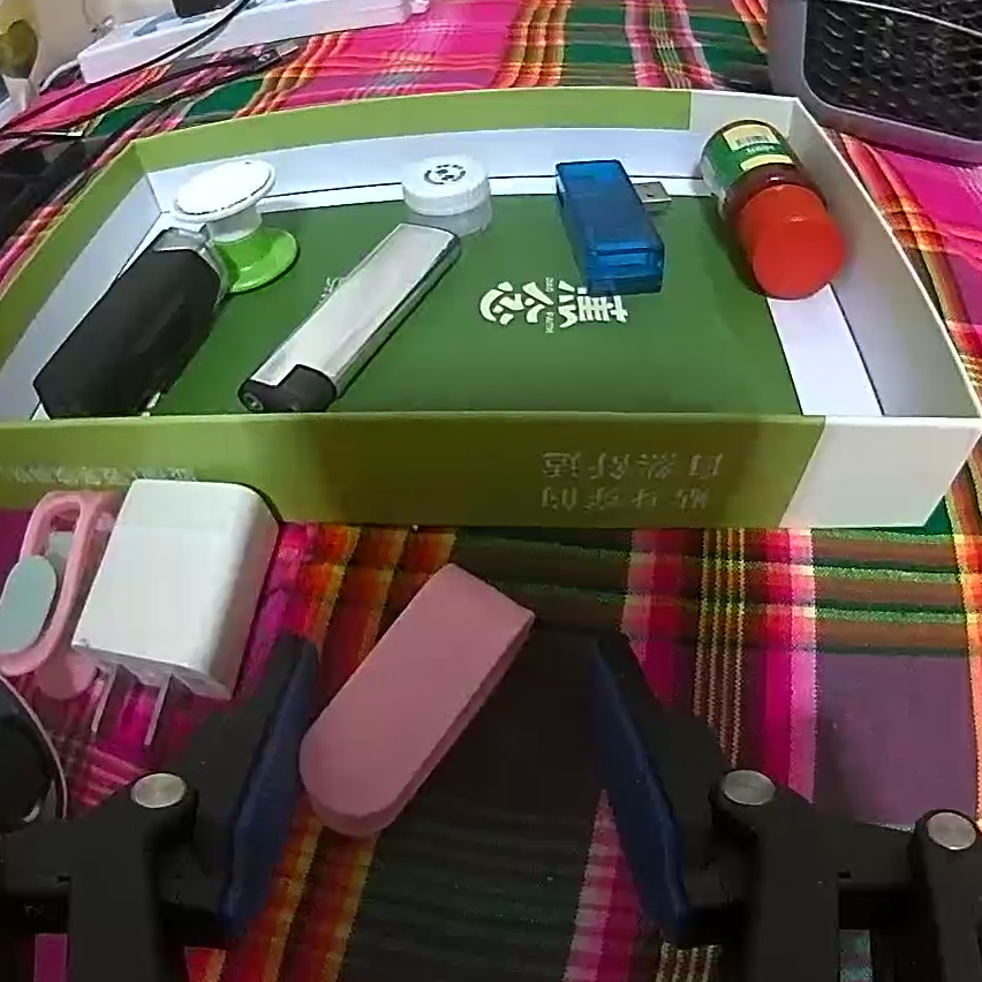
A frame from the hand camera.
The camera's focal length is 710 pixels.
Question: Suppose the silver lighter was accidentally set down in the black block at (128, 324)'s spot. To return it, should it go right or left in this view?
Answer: right

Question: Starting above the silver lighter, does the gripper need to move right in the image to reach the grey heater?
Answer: yes

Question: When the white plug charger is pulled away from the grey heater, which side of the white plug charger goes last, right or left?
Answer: right

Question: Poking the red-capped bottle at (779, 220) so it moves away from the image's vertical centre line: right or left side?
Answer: left

